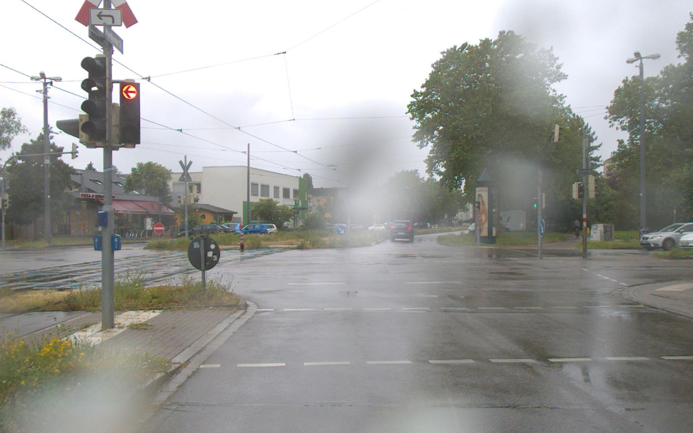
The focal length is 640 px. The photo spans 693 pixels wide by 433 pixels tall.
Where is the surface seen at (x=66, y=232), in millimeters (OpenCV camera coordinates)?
(-27684, 1506, 62700)

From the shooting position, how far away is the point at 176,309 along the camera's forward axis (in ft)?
34.5

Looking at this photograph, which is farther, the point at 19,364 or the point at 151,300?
the point at 151,300

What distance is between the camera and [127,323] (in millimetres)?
9108

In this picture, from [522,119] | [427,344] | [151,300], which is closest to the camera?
[427,344]

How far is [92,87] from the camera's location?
855 cm

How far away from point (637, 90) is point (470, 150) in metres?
12.9

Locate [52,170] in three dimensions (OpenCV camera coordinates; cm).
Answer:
(-2274, -342, 4910)

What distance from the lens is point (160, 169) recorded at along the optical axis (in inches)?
2712

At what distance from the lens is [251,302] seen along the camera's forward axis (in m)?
11.6

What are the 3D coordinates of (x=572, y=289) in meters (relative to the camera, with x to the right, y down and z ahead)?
(5.17, 1.60, 14.63)

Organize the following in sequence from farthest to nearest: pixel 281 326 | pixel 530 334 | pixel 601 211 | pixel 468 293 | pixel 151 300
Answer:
pixel 601 211 > pixel 468 293 > pixel 151 300 > pixel 281 326 > pixel 530 334

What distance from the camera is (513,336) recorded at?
8.51 meters

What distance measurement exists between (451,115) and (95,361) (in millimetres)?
46239

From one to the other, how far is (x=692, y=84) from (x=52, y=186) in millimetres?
45445

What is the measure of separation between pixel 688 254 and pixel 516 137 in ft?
85.2

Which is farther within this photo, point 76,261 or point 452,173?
point 452,173

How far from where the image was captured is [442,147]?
52871 mm

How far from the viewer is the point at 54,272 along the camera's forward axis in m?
3.98

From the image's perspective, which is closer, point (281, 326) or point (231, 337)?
point (231, 337)

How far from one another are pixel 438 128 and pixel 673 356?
147ft

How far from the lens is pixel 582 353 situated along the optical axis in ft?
24.7

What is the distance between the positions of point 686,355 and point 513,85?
1799 inches
